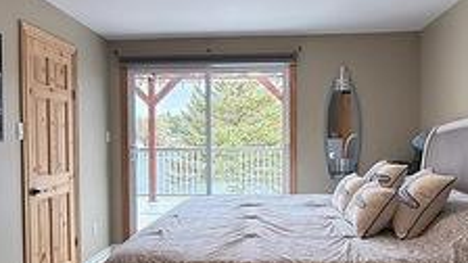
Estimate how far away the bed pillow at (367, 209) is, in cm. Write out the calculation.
Endpoints: (371, 182), (371, 237)
Real span ≈ 26.3 cm
Span in the image = 237 − 182 = 55 px
Focal length ≈ 480 px
Depth = focal length × real span ÷ span in the image = 480 × 26.3 ÷ 55 = 229.5 cm
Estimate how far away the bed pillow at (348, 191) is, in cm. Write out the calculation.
Endpoints: (361, 175), (335, 209)
Real span ≈ 27.2 cm
Span in the image = √((361 − 335)² + (209 − 175)²) = 43 px
Depth = focal length × real span ÷ span in the image = 480 × 27.2 ÷ 43 = 303.6 cm
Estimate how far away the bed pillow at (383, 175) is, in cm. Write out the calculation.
Endpoints: (365, 172), (404, 178)
Real span ≈ 22.3 cm
Span in the image = √((404 − 365)² + (178 − 172)²) = 39 px
Depth = focal length × real span ÷ span in the image = 480 × 22.3 ÷ 39 = 274.5 cm
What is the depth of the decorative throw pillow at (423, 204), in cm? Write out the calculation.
Endpoints: (433, 170), (400, 239)
Real span ≈ 34.9 cm
Span in the image = √((433 − 400)² + (239 − 170)²) = 76 px
Depth = focal length × real span ÷ span in the image = 480 × 34.9 ÷ 76 = 220.4 cm
